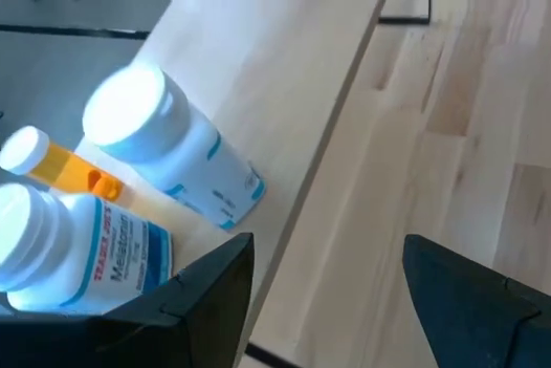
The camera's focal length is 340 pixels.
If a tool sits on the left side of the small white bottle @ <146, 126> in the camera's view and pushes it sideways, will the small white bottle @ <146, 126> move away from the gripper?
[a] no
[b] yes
a
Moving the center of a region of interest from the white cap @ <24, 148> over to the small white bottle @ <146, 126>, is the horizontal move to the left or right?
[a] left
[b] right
b
